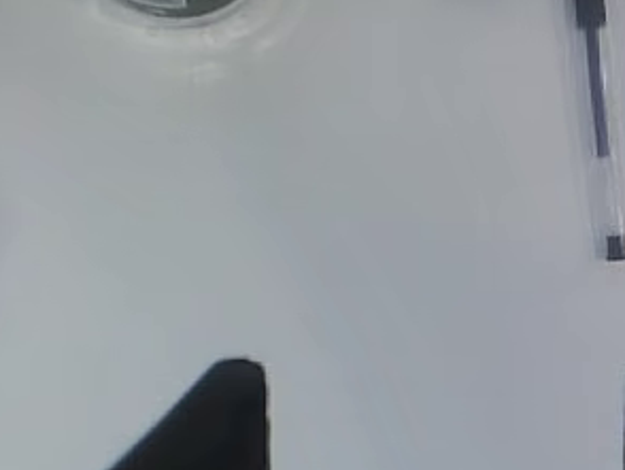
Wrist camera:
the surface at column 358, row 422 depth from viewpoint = 35.0 centimetres
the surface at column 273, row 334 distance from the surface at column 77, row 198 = 7.7 centimetres
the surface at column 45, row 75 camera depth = 35.1 centimetres
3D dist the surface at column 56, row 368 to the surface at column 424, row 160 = 13.6 centimetres
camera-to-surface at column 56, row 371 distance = 34.8 centimetres
